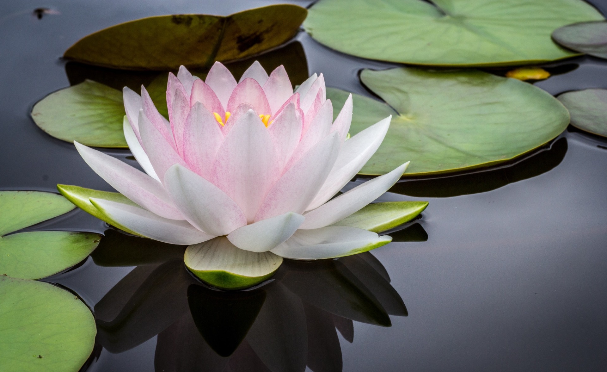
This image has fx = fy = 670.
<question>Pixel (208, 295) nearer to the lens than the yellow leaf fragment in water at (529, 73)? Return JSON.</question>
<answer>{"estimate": true}</answer>
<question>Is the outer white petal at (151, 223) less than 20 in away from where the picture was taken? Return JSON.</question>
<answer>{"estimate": true}</answer>
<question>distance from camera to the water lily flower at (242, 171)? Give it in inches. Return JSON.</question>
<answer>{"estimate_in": 8.7}</answer>
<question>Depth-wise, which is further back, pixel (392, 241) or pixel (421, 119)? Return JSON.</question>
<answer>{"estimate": "pixel (421, 119)"}</answer>
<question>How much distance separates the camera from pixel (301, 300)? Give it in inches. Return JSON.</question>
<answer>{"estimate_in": 9.3}</answer>
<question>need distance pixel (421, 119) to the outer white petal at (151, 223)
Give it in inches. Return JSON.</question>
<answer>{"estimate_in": 5.8}</answer>
